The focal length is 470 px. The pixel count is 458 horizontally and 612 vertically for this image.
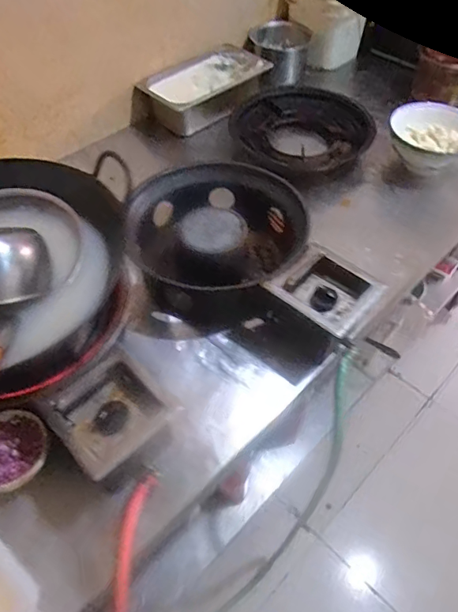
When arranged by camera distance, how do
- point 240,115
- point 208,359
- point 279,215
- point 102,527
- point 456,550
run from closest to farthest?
point 102,527
point 208,359
point 279,215
point 240,115
point 456,550

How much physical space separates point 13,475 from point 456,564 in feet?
4.42

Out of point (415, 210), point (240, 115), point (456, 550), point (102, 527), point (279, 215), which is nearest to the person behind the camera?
point (102, 527)

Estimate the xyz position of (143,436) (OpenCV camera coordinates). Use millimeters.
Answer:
(-102, 156, 563)

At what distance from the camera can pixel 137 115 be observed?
46.32 inches

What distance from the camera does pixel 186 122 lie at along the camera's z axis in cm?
114.6

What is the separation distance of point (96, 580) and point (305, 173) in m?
0.85

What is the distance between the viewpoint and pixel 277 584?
46.27 inches

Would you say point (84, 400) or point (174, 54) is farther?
point (174, 54)

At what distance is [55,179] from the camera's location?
30.92 inches

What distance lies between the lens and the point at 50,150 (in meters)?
1.08

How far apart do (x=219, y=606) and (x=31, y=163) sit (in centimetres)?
108.1

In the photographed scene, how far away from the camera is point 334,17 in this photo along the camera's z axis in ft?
4.07

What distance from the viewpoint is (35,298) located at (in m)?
0.63

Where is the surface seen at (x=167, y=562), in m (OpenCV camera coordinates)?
(-0.125, 0.524, 0.965)

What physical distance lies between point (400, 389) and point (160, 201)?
1.07m

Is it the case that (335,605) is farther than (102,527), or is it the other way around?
(335,605)

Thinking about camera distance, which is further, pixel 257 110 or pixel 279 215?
pixel 257 110

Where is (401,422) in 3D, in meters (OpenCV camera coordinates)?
(0.571, 0.385, 1.561)

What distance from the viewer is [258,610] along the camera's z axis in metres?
1.15

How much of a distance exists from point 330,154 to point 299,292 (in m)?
0.45

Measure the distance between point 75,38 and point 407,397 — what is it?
1.38 metres

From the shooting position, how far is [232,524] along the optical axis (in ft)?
3.39
